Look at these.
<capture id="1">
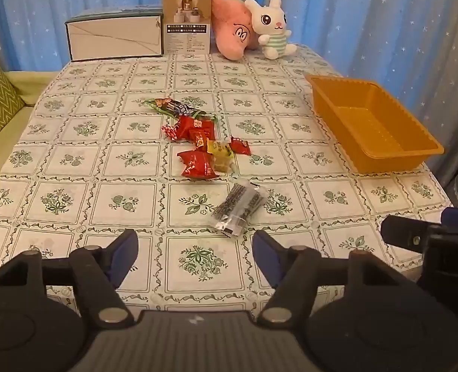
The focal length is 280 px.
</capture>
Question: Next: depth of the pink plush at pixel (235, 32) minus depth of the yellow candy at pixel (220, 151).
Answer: 0.274 m

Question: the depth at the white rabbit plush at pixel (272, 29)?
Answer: 0.687 m

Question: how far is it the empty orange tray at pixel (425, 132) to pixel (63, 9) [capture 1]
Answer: 1.334 m

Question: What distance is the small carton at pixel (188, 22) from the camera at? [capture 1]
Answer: 0.663 m

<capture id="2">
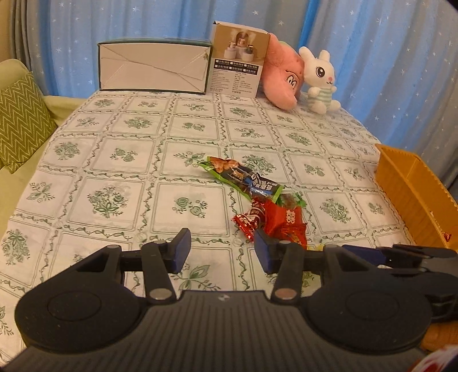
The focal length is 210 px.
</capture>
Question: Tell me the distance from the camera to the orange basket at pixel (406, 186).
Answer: 0.264 m

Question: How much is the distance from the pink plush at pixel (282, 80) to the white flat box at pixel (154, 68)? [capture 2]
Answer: 0.314 m

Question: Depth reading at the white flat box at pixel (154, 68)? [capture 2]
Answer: 0.427 m

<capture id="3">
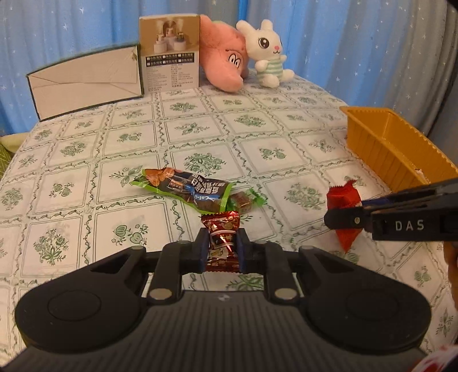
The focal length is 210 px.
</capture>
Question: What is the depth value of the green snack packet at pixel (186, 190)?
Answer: 0.221 m

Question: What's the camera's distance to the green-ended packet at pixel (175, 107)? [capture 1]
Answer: 0.491 m

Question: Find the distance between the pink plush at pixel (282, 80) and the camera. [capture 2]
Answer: 0.488 m

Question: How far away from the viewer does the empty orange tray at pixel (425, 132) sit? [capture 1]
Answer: 0.453 m

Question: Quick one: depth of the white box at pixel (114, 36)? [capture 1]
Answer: 0.634 m

